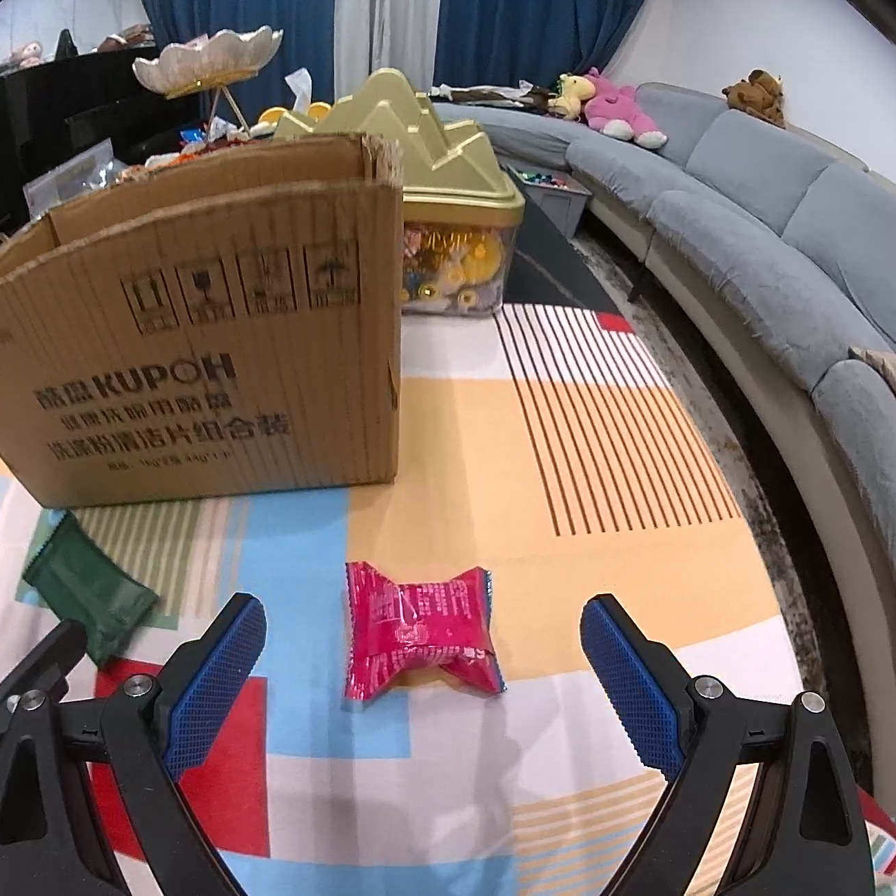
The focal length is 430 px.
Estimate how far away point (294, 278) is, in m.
0.12
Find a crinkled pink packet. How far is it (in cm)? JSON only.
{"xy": [420, 637], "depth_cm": 14.6}
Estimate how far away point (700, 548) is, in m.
0.21
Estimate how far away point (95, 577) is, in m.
0.17
